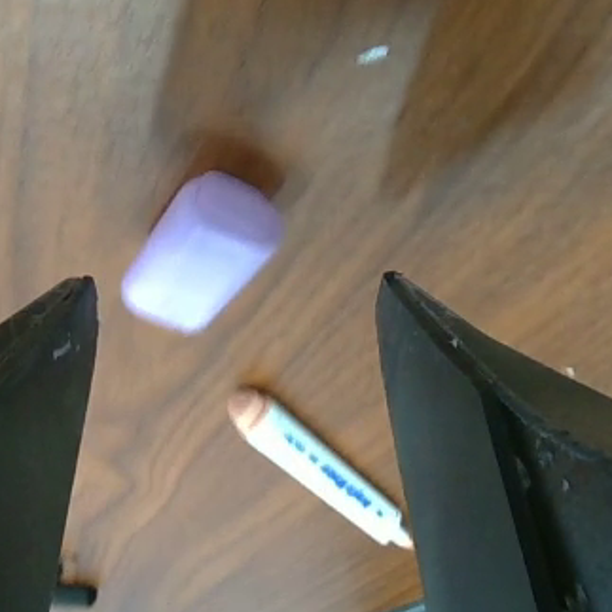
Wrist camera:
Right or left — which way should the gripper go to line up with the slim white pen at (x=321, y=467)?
right

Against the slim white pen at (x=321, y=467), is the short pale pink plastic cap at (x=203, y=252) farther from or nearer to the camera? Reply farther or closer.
closer

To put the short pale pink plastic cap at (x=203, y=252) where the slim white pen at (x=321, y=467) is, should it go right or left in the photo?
right

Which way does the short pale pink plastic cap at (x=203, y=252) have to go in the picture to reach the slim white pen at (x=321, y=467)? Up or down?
down

